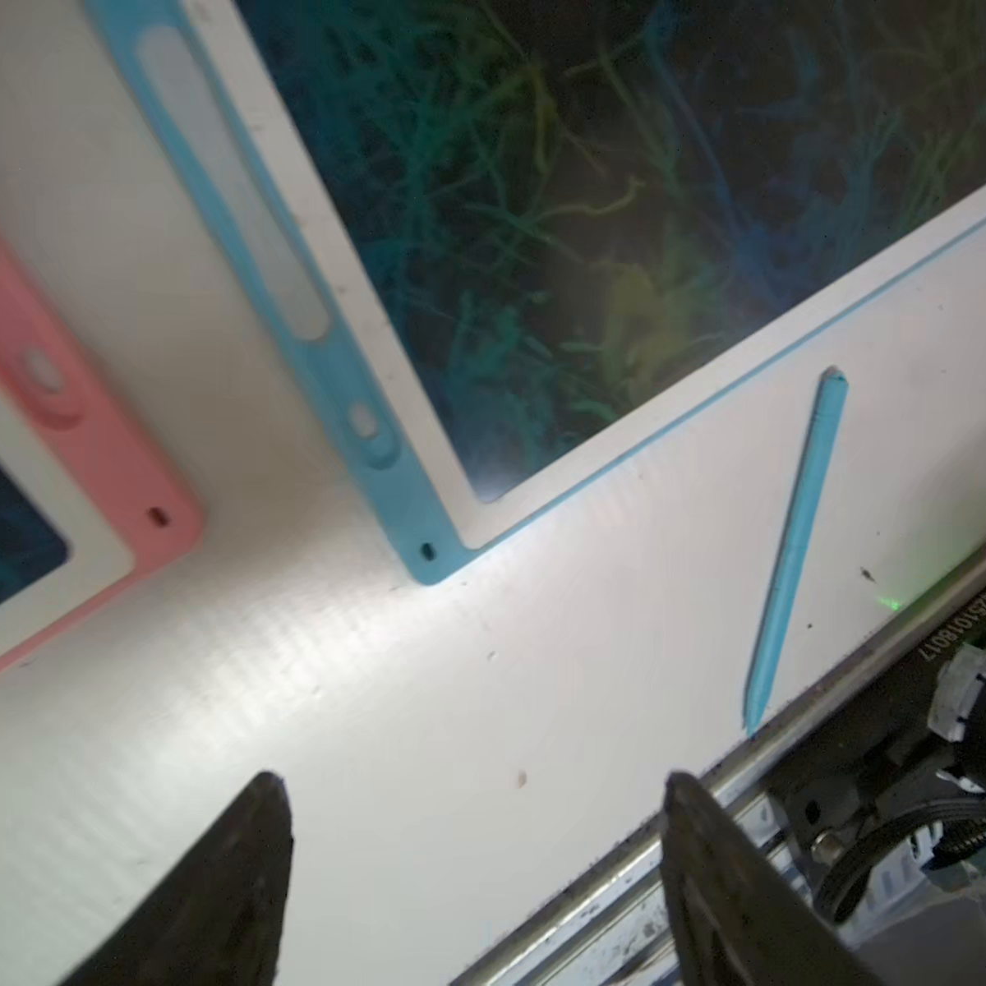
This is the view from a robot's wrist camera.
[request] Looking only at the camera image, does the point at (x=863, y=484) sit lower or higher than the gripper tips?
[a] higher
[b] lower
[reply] a
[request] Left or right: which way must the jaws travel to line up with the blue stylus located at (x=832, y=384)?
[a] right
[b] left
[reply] a
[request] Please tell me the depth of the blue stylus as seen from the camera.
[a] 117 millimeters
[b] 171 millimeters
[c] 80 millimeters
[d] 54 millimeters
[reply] b
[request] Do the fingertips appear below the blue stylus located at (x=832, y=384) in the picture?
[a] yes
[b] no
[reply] a
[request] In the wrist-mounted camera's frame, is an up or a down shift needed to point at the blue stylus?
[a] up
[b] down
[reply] a
